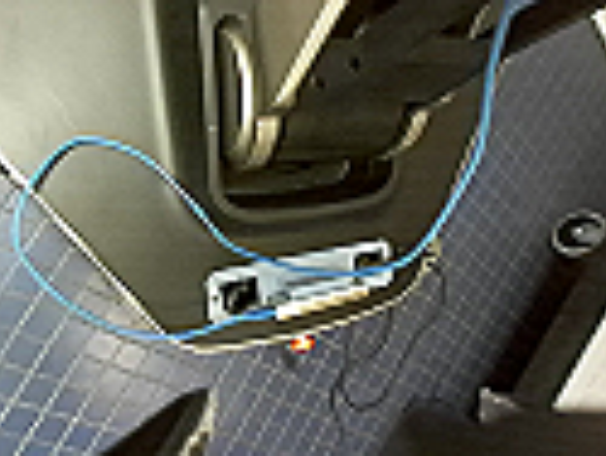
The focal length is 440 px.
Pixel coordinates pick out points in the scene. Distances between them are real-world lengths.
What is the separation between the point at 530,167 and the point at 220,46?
108.1 centimetres

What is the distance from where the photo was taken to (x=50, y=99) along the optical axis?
0.33 meters

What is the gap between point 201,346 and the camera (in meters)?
0.41

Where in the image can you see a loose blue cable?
[113,147]

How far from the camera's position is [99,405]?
2.294 feet

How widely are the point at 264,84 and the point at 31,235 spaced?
1.575 feet

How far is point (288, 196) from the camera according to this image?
0.47m

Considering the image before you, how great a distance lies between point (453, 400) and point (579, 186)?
0.72m

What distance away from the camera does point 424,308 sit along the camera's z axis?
3.552 ft

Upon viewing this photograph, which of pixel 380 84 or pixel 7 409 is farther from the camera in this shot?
pixel 7 409

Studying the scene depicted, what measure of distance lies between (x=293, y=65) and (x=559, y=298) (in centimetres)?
137.4

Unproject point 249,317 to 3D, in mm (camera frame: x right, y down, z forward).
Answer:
(-51, 85, 407)

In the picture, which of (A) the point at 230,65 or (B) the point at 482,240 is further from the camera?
(B) the point at 482,240

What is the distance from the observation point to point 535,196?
123.3 cm

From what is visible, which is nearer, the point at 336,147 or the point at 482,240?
the point at 336,147

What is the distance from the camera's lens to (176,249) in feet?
1.27

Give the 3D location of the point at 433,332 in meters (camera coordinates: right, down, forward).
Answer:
(0.329, 0.265, 1.118)

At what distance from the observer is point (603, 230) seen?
1.22 m
